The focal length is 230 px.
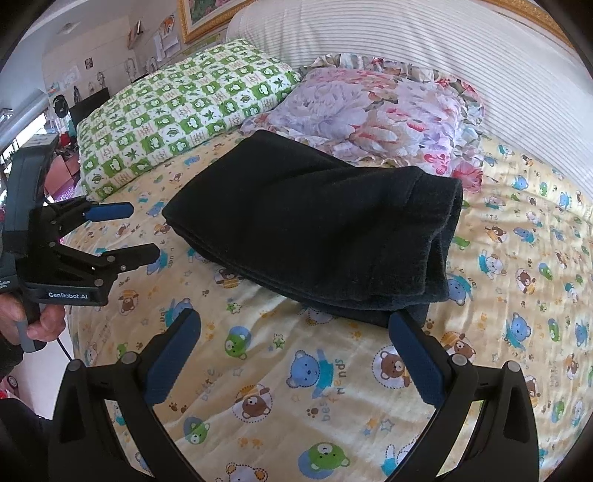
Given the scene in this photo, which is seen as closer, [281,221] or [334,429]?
[334,429]

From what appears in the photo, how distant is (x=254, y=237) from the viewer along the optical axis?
0.158 meters

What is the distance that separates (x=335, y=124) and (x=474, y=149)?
249mm

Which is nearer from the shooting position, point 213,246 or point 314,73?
point 213,246

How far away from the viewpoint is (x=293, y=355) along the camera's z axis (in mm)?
150

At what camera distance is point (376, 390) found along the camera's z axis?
0.377ft

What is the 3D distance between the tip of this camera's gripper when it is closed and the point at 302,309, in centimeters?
5.0

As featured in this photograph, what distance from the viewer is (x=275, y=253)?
150 millimetres

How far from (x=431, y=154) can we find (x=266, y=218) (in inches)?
10.51

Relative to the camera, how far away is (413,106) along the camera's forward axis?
0.936ft

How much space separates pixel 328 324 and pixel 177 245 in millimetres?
159

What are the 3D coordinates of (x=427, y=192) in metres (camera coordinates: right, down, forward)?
(0.086, -0.034, 0.127)

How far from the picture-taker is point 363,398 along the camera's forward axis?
0.113 m

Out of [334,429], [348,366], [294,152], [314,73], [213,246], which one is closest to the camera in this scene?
[334,429]

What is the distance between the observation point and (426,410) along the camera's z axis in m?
0.095

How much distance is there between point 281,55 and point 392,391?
724mm

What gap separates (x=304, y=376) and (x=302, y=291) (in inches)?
2.33

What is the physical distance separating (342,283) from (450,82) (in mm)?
476

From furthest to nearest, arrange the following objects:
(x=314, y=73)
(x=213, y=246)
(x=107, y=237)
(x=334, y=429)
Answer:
(x=314, y=73), (x=107, y=237), (x=213, y=246), (x=334, y=429)

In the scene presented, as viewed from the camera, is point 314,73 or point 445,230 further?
point 314,73

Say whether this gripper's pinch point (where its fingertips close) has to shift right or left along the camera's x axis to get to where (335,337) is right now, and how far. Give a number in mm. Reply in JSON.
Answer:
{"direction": "right", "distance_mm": 28}

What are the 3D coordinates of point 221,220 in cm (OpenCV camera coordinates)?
(-5.7, -1.9, 17.0)

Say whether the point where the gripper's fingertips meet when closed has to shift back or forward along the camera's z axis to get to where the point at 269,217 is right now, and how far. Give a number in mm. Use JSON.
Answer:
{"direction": "forward", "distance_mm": 29}

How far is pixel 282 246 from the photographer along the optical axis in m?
0.149

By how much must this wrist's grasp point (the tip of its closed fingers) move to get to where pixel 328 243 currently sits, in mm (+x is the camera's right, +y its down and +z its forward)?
(20, -38, 10)

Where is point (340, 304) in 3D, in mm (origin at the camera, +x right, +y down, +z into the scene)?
(29, 38, 140)

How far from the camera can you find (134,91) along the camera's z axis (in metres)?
0.379
